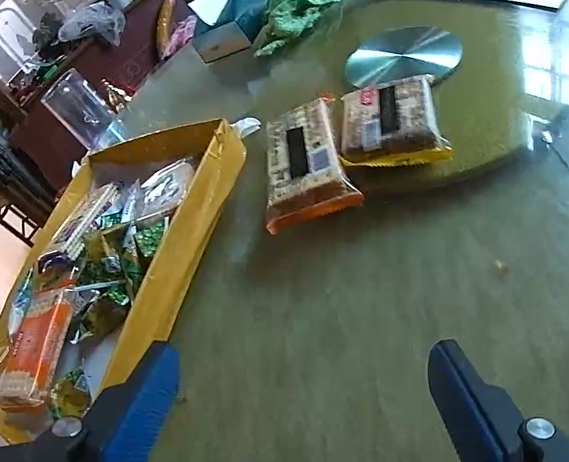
Question: Out of the snack-filled tray seen at <175, 231> and the round table seen at <372, 336>, which is closer in?
Answer: The round table

Question: camera to the spot at <419, 257> distance pls
Answer: 25.2 cm

Question: Which is farther out, the spot at <397, 208> or the spot at <373, 11>?
Answer: The spot at <373, 11>

Question: Which of the spot at <170, 198> and the spot at <184, 434> is the camera farther from?
Answer: The spot at <170, 198>

Question: Along the viewing direction, how far away is the spot at <189, 168>?
Answer: 35.2 cm

Question: Could you estimate how far the spot at <128, 387> is from the camera?
Answer: 8.8 cm

Question: The snack-filled tray seen at <175, 231> and the round table seen at <372, 336>: distance?
Answer: 15.0 cm

Question: dist the spot at <397, 208> to the spot at <184, 434>?
Answer: 22.4 cm

